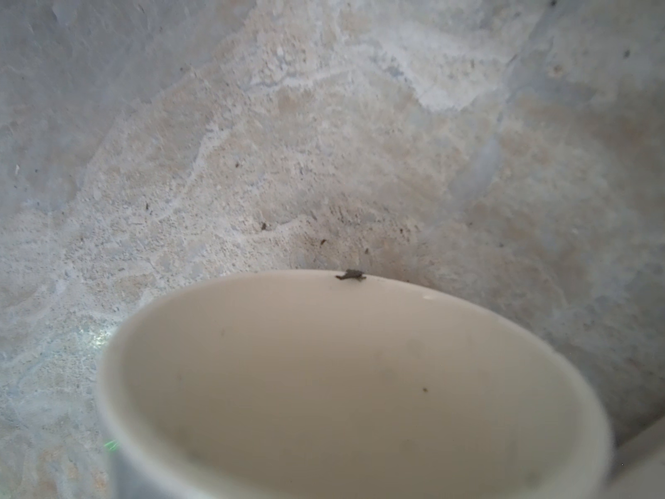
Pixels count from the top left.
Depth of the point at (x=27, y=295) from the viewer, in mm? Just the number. 149
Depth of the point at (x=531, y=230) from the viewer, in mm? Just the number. 91
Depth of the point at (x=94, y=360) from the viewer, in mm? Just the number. 137
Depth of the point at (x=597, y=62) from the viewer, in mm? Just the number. 88
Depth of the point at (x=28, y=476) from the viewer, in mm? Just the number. 149
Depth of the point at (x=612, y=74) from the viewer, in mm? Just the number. 87
